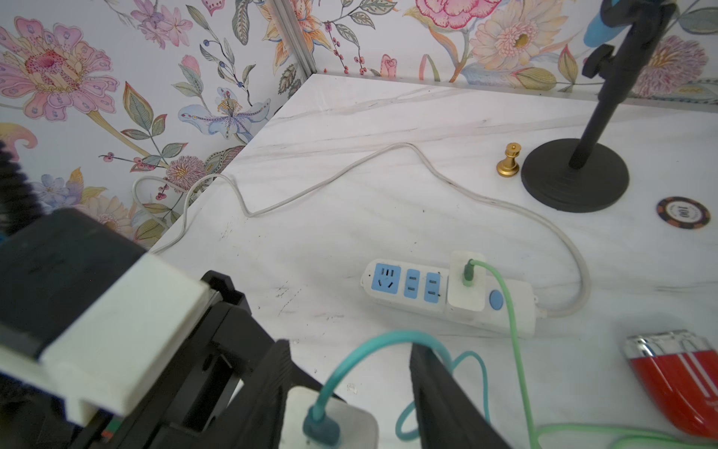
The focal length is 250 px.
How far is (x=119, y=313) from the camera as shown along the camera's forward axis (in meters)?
0.075

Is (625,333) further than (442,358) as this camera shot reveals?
Yes

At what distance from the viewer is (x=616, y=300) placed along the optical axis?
26.5 cm

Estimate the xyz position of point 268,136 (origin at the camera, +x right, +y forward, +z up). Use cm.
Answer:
(-20.7, 63.4, 18.6)

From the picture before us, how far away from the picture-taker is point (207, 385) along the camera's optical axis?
0.389 ft

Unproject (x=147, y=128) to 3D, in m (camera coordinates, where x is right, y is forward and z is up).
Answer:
(-0.426, 0.525, 0.168)

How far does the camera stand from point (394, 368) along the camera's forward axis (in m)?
0.295

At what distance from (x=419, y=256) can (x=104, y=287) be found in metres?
0.328

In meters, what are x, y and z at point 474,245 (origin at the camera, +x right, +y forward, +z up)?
(0.167, 0.339, -0.038)

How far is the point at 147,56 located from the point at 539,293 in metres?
0.747

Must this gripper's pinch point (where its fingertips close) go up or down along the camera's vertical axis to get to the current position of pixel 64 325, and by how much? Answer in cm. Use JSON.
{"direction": "up", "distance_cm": 2.1}

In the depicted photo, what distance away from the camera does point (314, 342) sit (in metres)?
0.338

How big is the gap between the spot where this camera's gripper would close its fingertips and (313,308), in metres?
0.284

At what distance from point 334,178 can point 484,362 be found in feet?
1.143

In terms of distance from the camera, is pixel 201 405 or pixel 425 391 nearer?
pixel 425 391

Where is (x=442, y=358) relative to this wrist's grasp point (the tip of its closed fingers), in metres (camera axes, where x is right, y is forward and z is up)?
(0.042, 0.020, -0.011)

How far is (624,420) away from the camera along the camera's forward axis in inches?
8.72

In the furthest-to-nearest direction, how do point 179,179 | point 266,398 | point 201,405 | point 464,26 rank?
1. point 179,179
2. point 464,26
3. point 201,405
4. point 266,398

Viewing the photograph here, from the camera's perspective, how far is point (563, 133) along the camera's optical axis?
1.258ft

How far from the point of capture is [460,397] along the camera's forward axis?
0.221ft

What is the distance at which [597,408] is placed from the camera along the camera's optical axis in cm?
23.0

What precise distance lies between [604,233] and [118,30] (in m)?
0.806

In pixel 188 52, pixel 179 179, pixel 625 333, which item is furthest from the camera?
pixel 179 179

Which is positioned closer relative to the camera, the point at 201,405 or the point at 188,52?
the point at 201,405

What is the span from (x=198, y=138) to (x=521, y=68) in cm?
69.9

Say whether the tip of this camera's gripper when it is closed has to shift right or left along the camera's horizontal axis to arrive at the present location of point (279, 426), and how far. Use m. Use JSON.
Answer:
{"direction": "left", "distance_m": 0.024}

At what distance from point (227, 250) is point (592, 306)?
1.754ft
